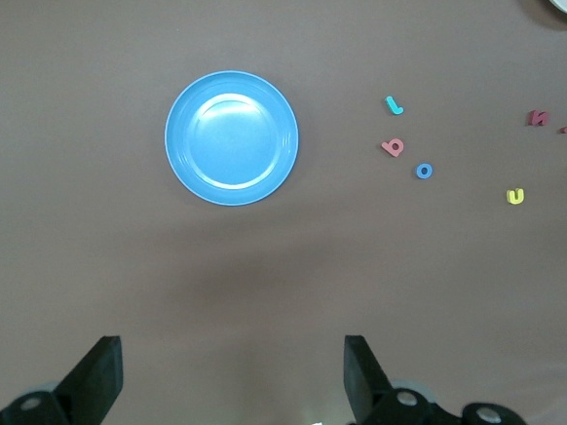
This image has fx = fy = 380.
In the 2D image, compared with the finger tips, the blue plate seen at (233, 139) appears higher.
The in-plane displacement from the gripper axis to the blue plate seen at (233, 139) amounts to 3 cm left and 12 cm up.
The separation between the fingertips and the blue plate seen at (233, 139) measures 44 cm.
